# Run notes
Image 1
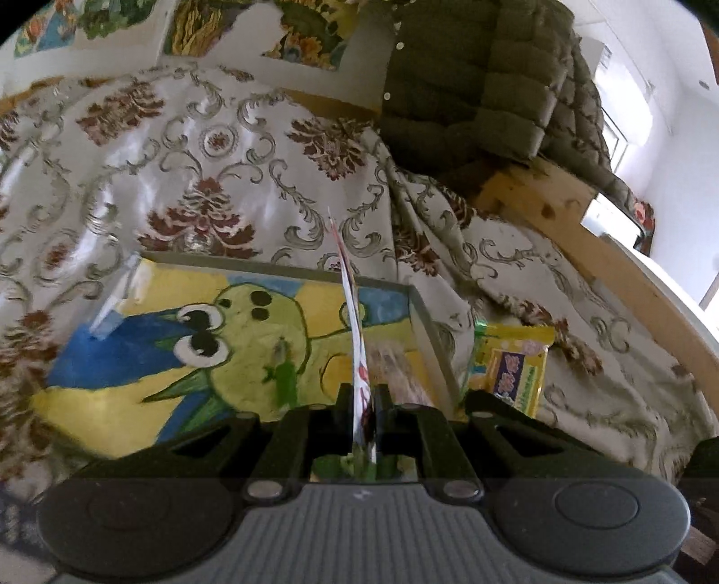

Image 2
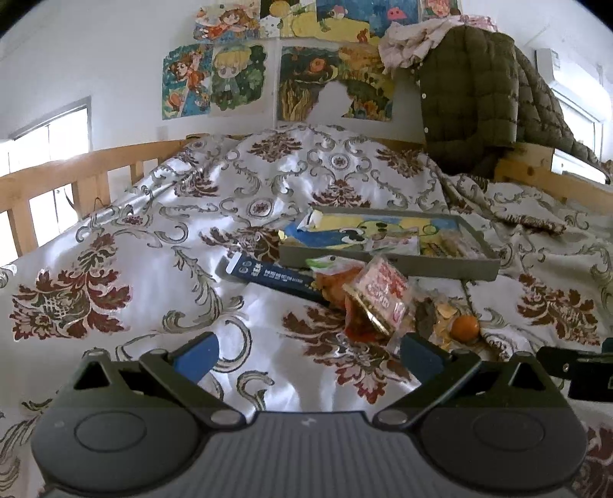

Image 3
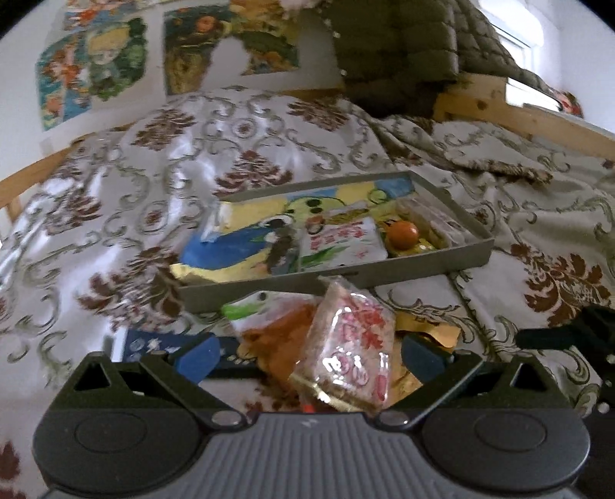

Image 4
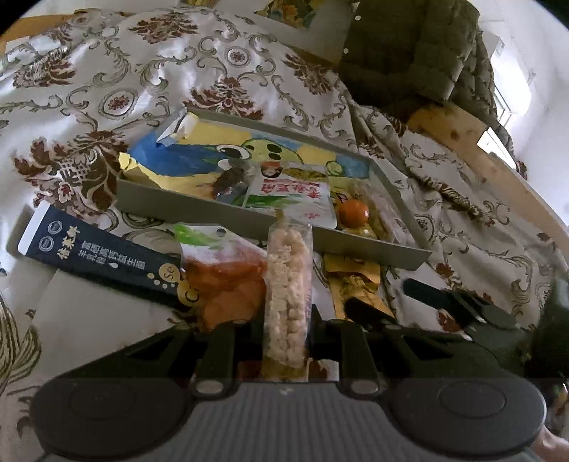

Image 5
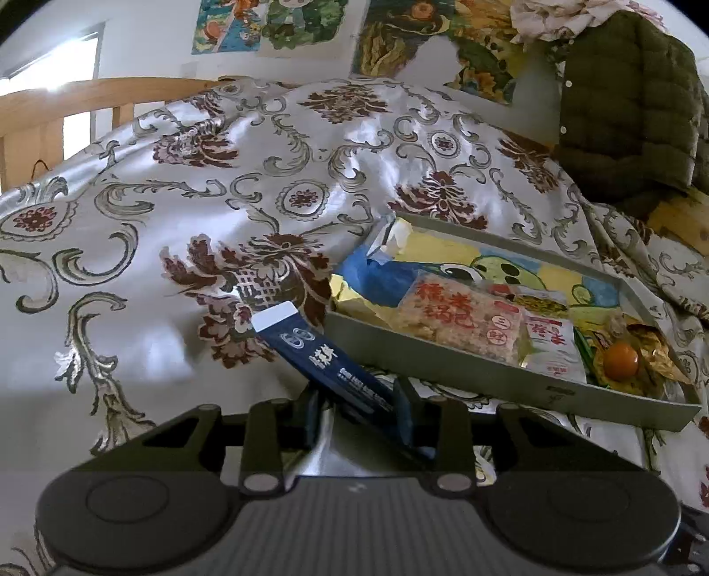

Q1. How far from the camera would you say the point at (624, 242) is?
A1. Close to 45.8 cm.

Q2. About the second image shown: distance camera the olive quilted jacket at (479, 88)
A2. Roughly 67.1 cm from the viewpoint.

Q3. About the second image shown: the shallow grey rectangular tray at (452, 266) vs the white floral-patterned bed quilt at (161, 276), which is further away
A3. It's the shallow grey rectangular tray.

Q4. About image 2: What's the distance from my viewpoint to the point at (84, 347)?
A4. Its depth is about 17.6 cm.

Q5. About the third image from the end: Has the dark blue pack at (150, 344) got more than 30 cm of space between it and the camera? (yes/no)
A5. no

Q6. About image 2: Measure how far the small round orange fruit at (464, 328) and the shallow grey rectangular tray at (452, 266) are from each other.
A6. My estimate is 12.4 cm.

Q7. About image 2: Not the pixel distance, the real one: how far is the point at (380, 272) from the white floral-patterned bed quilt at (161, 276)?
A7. roughly 25.9 cm

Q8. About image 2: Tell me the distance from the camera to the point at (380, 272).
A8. Around 33.3 cm.

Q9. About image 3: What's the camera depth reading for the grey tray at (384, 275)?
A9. It's roughly 27.6 cm from the lens.

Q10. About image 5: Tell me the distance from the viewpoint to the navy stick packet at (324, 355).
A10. Estimated at 13.4 cm.

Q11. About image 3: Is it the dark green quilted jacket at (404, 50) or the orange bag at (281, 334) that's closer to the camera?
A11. The closer one is the orange bag.

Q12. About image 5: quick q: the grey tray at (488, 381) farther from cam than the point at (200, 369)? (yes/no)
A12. yes

